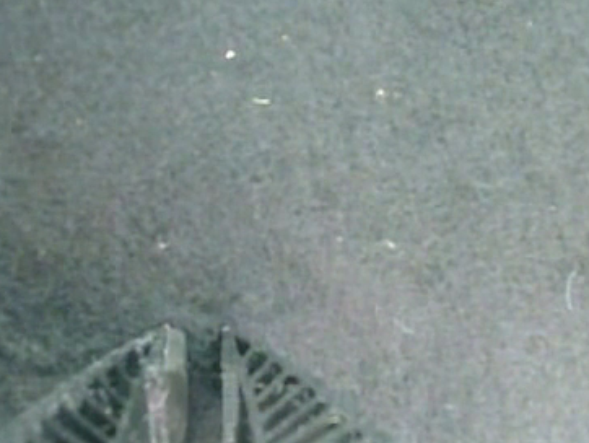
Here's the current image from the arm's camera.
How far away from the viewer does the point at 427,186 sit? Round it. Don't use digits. Sixteen centimetres.
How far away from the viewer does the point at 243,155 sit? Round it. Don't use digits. Fourteen centimetres.
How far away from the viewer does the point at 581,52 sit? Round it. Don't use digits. Sixteen centimetres.
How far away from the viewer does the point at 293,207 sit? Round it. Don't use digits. Fourteen centimetres.
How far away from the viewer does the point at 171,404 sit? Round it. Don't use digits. Twelve centimetres.
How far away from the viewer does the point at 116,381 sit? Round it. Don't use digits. Eleven centimetres.
